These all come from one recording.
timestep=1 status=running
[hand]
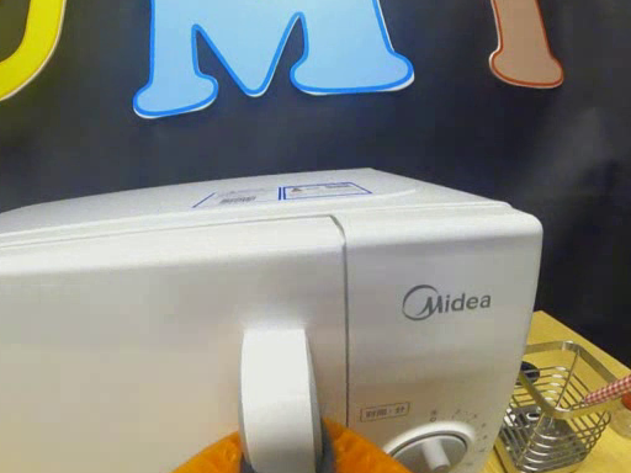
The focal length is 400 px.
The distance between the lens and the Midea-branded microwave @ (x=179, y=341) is 117 millimeters.
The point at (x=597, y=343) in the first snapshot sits 549 millimeters from the camera.
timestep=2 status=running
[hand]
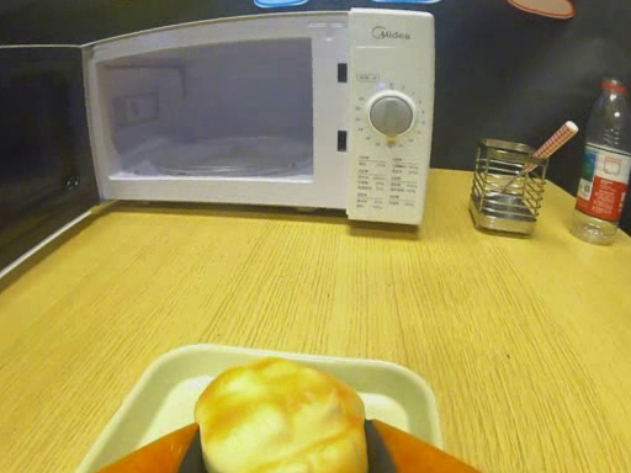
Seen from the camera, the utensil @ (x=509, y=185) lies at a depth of 401 millimeters.
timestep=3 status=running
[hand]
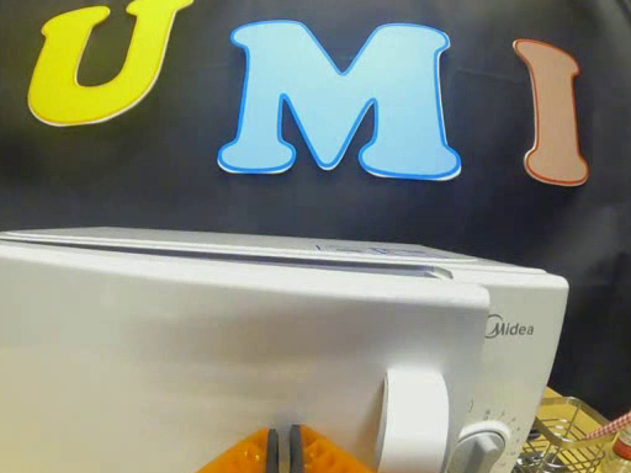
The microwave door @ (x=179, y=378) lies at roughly 129 millimeters from the camera.
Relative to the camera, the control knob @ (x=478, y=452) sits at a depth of 165 millimeters.
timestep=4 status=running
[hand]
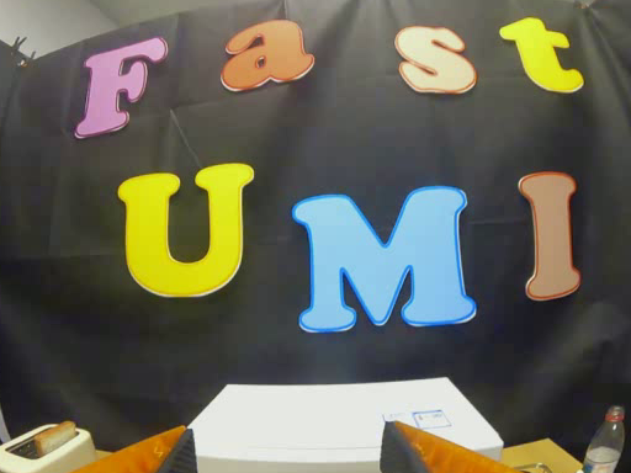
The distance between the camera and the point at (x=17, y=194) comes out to 828 millimeters.
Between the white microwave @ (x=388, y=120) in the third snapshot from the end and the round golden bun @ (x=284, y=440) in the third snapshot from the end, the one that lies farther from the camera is the white microwave.
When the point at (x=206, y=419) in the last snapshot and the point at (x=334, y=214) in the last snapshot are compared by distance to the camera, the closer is the point at (x=206, y=419) in the last snapshot.
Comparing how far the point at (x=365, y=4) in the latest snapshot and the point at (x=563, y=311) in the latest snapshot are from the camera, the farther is the point at (x=365, y=4) in the latest snapshot.
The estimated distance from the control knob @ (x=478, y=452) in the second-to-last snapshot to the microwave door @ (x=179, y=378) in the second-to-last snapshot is 154 millimeters.
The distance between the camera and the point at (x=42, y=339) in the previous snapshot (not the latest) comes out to 134 millimeters.
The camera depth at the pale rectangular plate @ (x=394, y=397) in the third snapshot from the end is 192 millimeters.
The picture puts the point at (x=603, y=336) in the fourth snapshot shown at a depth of 681 millimeters.
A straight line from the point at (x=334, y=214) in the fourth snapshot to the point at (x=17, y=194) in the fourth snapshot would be 801 millimeters long.
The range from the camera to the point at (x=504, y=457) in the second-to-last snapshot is 176 millimeters.
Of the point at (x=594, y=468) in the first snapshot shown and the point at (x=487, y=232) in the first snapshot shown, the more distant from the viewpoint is the point at (x=594, y=468) in the first snapshot shown.
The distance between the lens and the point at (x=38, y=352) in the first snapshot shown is 113 millimeters.
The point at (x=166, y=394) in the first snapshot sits 120 millimeters from the camera.
